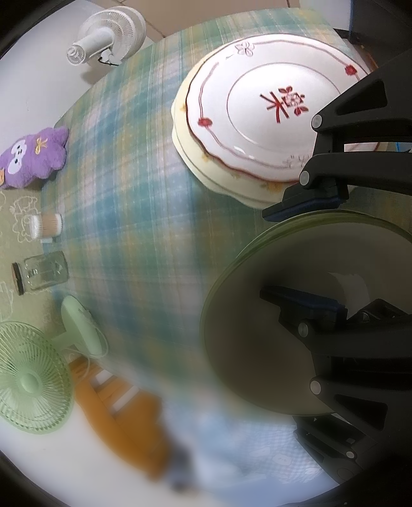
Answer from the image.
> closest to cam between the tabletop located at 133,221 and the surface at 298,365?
surface at 298,365
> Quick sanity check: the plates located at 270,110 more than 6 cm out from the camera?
Yep.
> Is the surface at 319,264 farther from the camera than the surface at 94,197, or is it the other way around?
surface at 94,197
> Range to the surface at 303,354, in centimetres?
12.3
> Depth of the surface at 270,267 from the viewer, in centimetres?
10.1
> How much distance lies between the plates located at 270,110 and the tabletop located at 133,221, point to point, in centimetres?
21.6
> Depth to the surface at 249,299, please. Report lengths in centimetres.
11.3
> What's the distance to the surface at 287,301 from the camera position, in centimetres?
8.9
